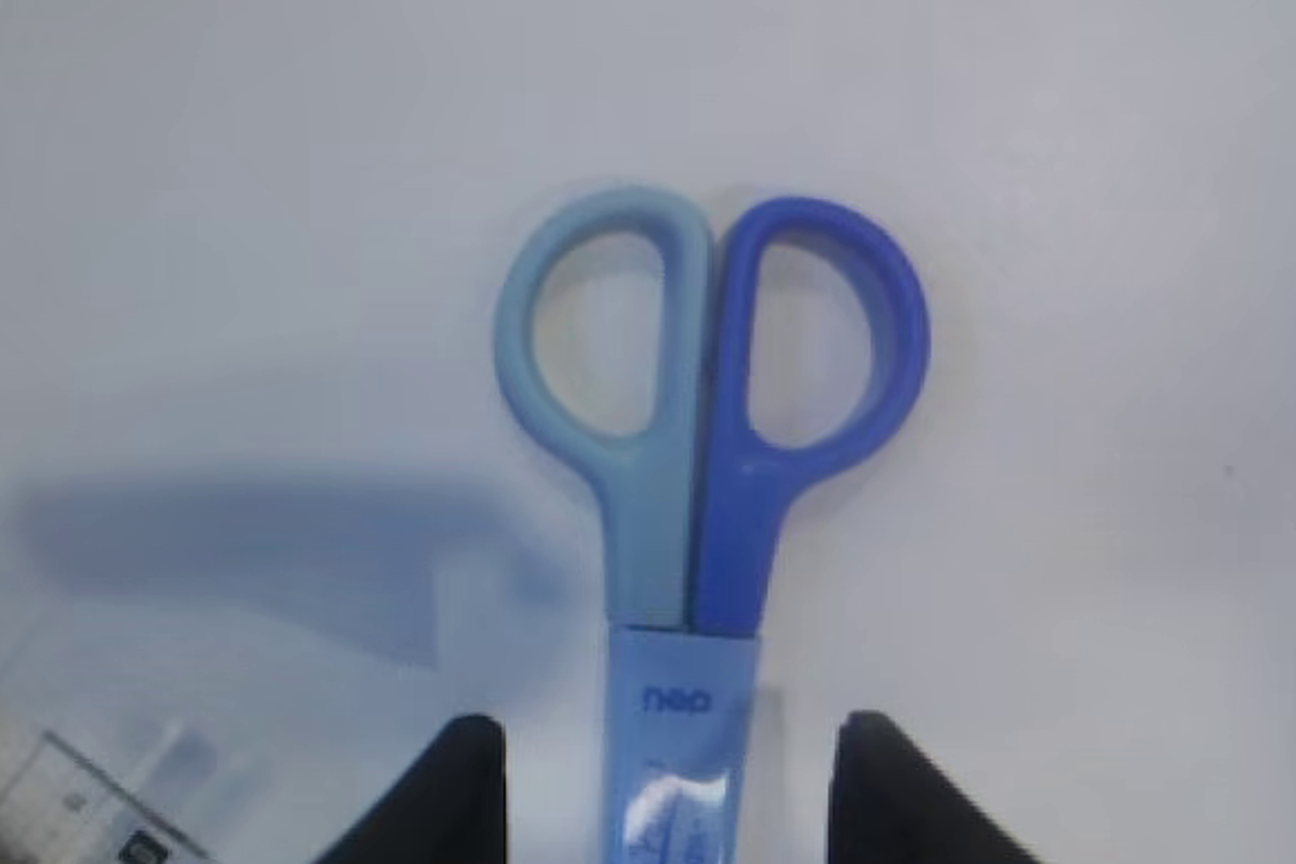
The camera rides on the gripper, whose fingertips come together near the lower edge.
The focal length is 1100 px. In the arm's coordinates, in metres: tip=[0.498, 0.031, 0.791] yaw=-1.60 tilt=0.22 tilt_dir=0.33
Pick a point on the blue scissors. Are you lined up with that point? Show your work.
Blue scissors: pixel (695, 491)
Spot straight below the gripper: (682, 747)
Error right in the picture: about 0.001 m
Error up in the picture: about 0.033 m
Picture right, in the arm's axes = (cos(yaw), sin(yaw)) = (cos(-1.60), sin(-1.60)) = (-0.029, -1.000)
Picture up, in the arm's axes = (-sin(yaw), cos(yaw)) = (1.000, -0.029)
Move = error right * picture right + error up * picture up = 0.001 * (-0.029, -1.000) + 0.033 * (1.000, -0.029) = (0.033, -0.002) m
New position = tip + move = (0.498, 0.031) + (0.033, -0.002) = (0.531, 0.029) m
Distance to move = sqrt(0.033^2 + (-0.002)^2) = 0.033 m
Lined up (within 0.02 m)? 0.033 >= 0.02, so no
